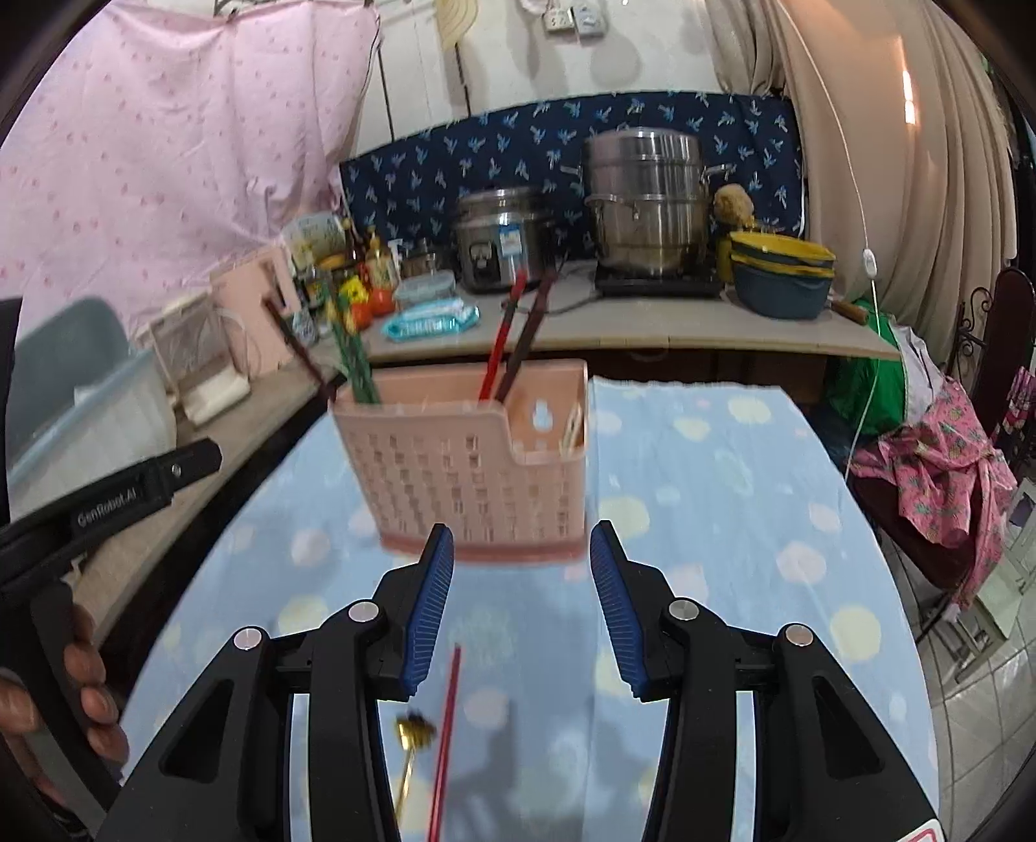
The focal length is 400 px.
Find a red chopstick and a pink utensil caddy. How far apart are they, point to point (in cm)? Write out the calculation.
Red chopstick: pixel (454, 664), depth ≈ 24.6 cm
Pink utensil caddy: pixel (433, 454), depth ≈ 26.9 cm
Offset in the image plane ≈ 14.8 cm
Depth offset = 26.9 - 24.6 = 2.3 cm
Distance = √(offset in the image plane² + depth offset²) = √(14.8² + 2.3²) = 15.0 cm
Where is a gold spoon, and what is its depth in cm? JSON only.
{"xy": [415, 732], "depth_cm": 19.8}
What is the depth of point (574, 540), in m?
0.31
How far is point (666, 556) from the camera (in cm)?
30.1
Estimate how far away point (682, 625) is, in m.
0.07
